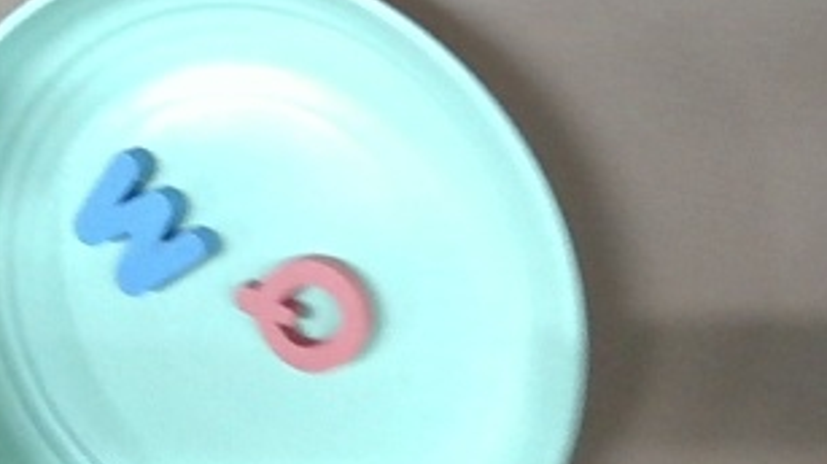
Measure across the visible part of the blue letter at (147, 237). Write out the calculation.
Real span: about 3.8 cm
Edges: (100, 178), (181, 279)
Span in pixels = sqrt((181 - 100)^2 + (279 - 178)^2) = 129 px
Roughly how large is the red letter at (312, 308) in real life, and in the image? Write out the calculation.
Real span: about 3.4 cm
Edges: (278, 264), (352, 360)
Span in pixels = sqrt((352 - 278)^2 + (360 - 264)^2) = 121 px
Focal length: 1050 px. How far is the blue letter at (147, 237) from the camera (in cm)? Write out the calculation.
Depth = focal length * real span / span in pixels = 1050 * 3.8 / 129 = 30.9 cm
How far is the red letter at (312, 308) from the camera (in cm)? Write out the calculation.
Depth = focal length * real span / span in pixels = 1050 * 3.4 / 121 = 29.5 cm
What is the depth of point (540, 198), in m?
0.249
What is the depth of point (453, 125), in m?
0.263
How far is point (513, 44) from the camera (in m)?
0.269
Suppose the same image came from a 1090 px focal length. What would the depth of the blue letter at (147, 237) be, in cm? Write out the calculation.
Depth = focal length * real span / span in pixels = 1090 * 3.8 / 129 = 32.1 cm
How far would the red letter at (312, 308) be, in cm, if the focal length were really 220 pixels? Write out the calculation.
Depth = focal length * real span / span in pixels = 220 * 3.4 / 121 = 6.2 cm
